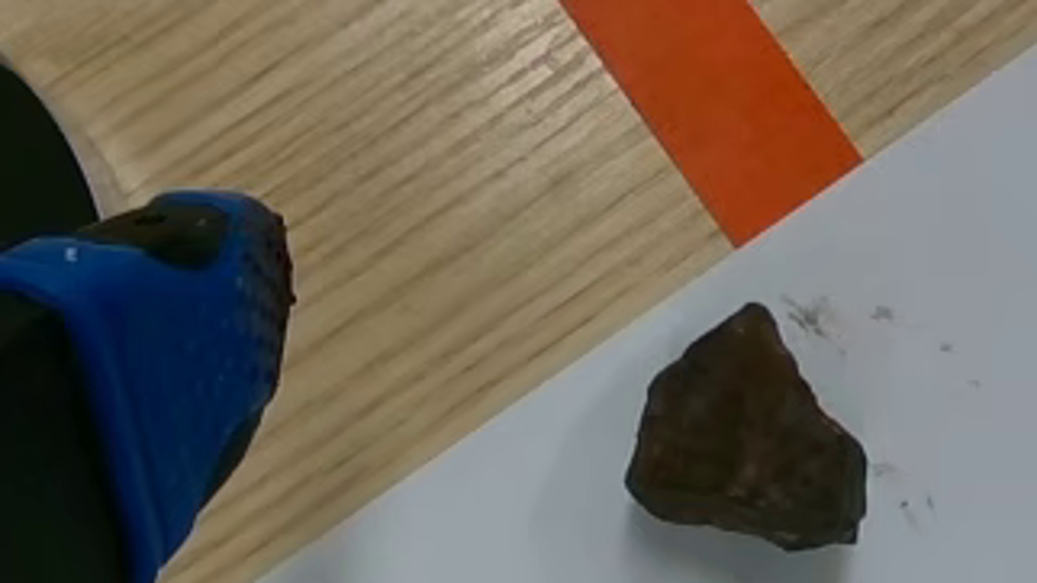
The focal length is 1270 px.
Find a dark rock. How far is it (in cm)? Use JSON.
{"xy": [748, 436], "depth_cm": 13.4}
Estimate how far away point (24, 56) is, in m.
0.159
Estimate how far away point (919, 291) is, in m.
0.155
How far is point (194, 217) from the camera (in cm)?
10.4
